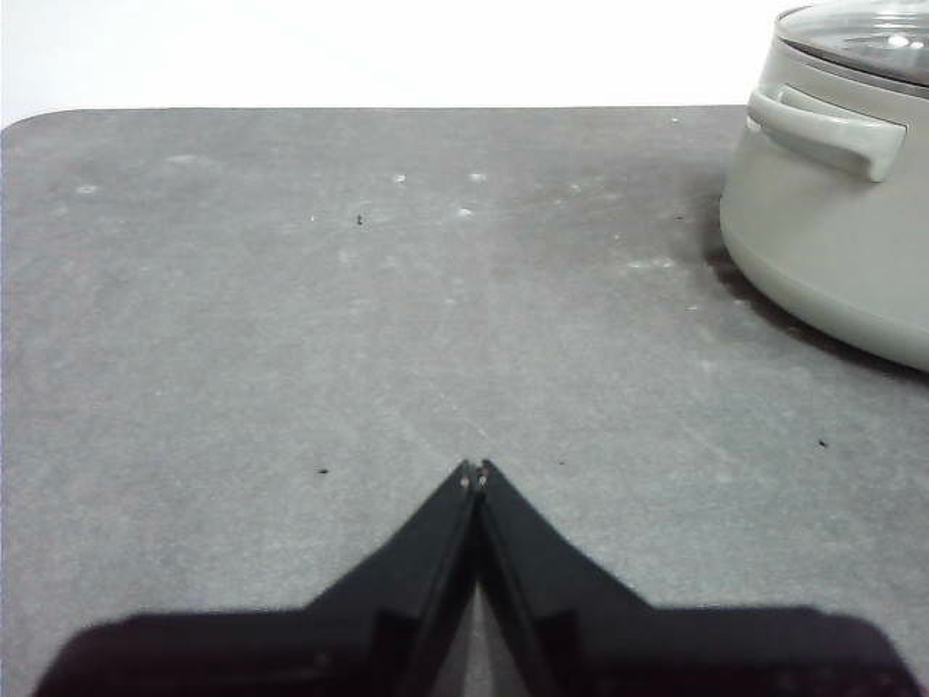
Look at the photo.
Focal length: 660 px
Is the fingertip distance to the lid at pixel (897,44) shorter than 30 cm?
no
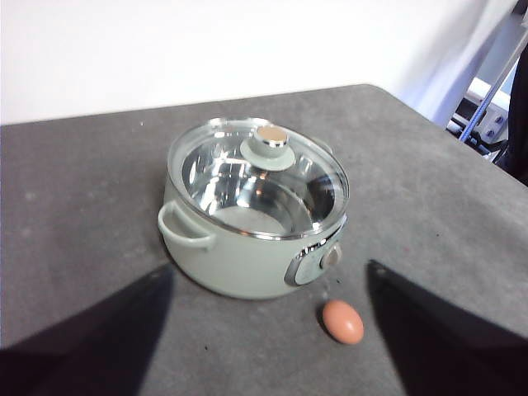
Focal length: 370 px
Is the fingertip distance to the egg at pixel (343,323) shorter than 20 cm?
no
